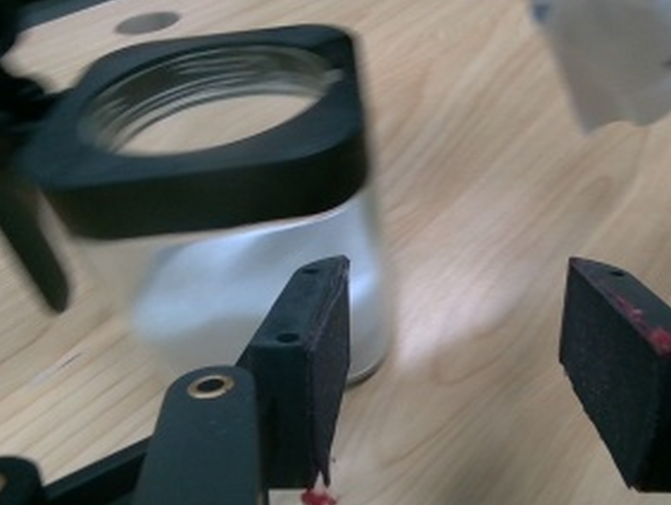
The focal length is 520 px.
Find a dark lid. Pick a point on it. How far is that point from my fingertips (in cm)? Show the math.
Where the fingertips would meet: pixel (451, 303), depth ≈ 11.4 cm
Dark lid: pixel (286, 172), depth ≈ 10.1 cm
Forward = object depth - fingertip depth = 10.1 - 11.4 = -1.3 cm
Right of the fingertips ≈ -3.3 cm
Down from the fingertips ≈ -2.6 cm
Total distance = √(forward² + right² + down²) = √((-1.3)² + (-3.3)² + (-2.6)²) = 4.4 cm
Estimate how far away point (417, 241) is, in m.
0.203
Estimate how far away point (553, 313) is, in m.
0.174
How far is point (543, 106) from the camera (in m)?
0.272
